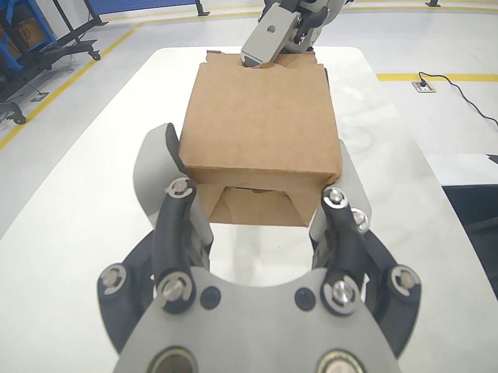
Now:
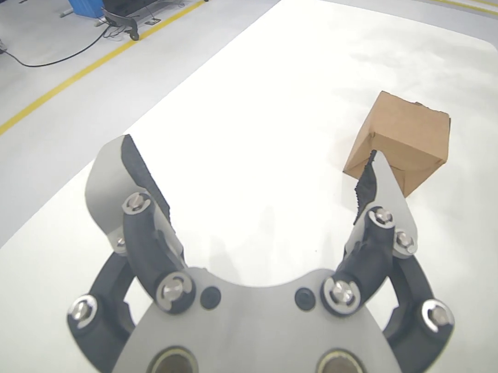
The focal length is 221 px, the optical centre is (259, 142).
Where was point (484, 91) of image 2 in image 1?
[359, 101]
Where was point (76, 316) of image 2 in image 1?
on the gripper
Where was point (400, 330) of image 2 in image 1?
on the gripper
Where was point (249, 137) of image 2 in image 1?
[115, 256]
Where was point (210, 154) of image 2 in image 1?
[66, 301]
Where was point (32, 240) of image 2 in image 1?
out of view
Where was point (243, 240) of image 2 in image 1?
out of view
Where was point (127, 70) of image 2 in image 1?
[18, 162]
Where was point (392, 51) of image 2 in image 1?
hidden
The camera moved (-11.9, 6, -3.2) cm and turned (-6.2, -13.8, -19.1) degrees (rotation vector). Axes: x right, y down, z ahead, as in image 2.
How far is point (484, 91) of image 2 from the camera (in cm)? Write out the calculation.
Match in image 1: (359, 101)
Lens distortion: too large to triangulate
Estimated depth ≈ 40.3 cm
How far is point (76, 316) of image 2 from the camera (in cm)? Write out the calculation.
Match in image 1: it moves with the camera, so can't triangulate
Estimated depth ≈ 6.1 cm
